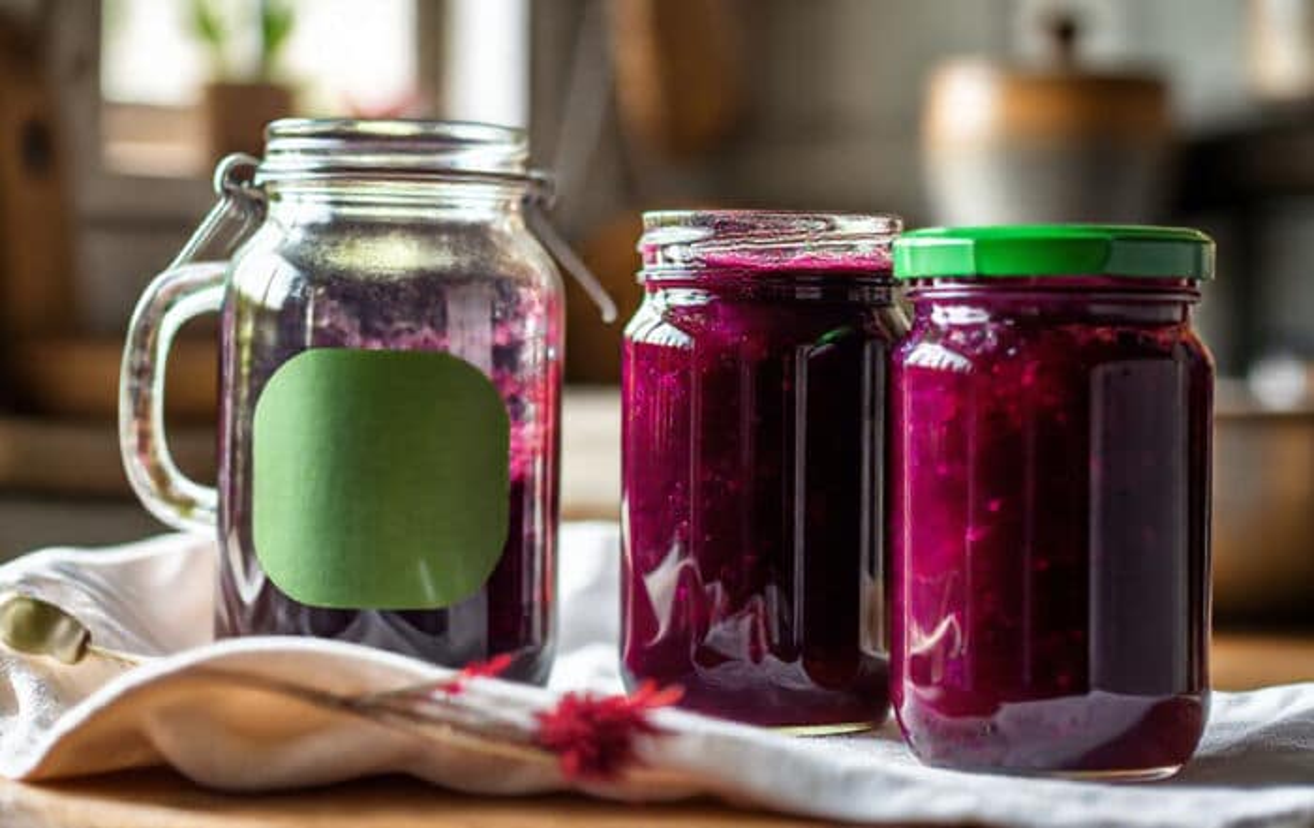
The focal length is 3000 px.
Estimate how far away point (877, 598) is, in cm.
71.3
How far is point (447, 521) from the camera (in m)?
0.713
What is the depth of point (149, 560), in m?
0.833
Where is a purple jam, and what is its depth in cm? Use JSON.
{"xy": [1050, 526], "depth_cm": 64.1}
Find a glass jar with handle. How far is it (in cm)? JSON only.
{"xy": [372, 391], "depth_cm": 70.9}
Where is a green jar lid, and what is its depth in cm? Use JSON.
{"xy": [1055, 250], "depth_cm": 64.2}
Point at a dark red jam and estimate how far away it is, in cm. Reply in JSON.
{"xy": [757, 489], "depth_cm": 69.7}
